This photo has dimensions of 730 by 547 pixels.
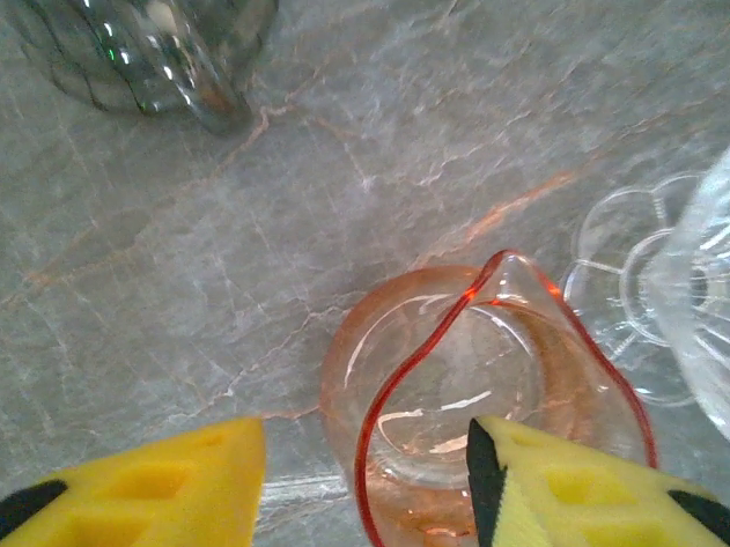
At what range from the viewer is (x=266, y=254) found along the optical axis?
197 millimetres

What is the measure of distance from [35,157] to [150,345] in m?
0.10

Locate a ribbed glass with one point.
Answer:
(145,49)

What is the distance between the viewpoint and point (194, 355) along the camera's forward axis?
0.20m

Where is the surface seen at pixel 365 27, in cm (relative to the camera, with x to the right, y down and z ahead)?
(0.0, -10.9, 19.9)

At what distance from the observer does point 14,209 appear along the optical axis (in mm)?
197

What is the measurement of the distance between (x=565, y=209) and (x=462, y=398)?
0.09 m

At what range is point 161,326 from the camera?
0.20m

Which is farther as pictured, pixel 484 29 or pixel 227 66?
pixel 484 29

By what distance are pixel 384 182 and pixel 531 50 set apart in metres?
0.09

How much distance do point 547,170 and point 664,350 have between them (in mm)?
94

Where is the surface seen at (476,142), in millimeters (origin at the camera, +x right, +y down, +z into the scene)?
(48, -57, 199)

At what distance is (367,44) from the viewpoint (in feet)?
0.65

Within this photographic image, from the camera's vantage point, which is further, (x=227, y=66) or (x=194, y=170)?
(x=194, y=170)

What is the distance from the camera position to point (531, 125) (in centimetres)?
19.9

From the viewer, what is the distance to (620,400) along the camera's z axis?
19.8cm

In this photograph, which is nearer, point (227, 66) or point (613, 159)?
point (227, 66)

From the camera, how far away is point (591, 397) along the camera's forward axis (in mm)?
197
